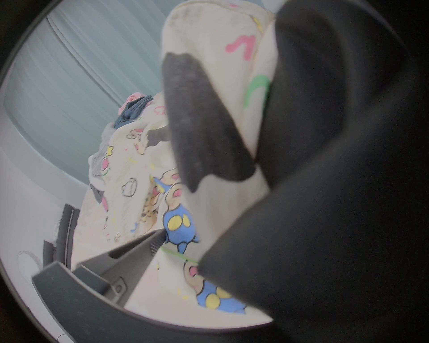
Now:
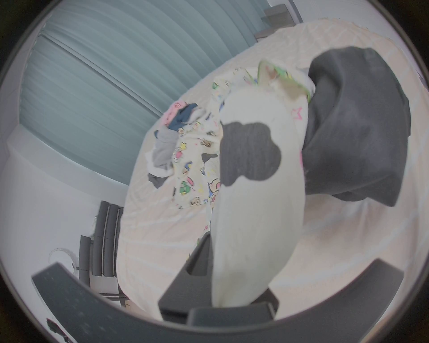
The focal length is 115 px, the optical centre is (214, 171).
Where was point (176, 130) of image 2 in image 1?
[119, 129]
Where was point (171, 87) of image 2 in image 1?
[148, 86]
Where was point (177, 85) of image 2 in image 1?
[155, 84]
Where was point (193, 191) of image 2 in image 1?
[122, 221]
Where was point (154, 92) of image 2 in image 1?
[130, 89]
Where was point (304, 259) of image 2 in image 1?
out of view
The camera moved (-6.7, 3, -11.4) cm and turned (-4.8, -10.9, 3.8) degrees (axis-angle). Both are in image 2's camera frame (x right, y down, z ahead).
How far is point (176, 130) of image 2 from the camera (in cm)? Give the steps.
Match in image 1: (119, 129)
Lens distortion: too large to triangulate
Estimated depth ≈ 36.9 cm
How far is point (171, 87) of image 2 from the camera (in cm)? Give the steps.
Match in image 1: (148, 86)
Lens distortion: too large to triangulate
Estimated depth ≈ 99.3 cm
